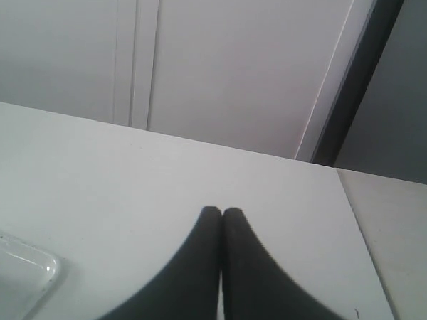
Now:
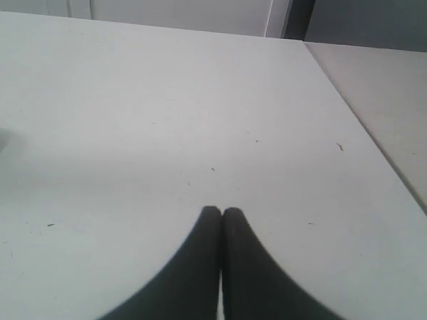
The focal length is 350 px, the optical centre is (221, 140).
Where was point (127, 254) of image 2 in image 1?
out of view
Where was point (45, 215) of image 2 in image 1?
out of view
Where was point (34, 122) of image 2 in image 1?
[92, 252]
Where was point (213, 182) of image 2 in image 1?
out of view
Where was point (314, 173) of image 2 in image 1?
out of view
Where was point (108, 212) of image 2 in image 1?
out of view
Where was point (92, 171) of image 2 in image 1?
hidden
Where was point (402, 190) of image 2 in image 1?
out of view
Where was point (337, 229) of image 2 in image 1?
out of view
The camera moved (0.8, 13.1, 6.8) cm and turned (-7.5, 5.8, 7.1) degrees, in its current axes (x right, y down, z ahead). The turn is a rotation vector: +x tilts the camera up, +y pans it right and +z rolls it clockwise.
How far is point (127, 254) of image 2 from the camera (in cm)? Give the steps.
In image 1: out of view, so can't triangulate
Depth ≈ 28.3 cm
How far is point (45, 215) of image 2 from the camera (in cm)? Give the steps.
In image 1: out of view, so can't triangulate
Depth ≈ 30.4 cm
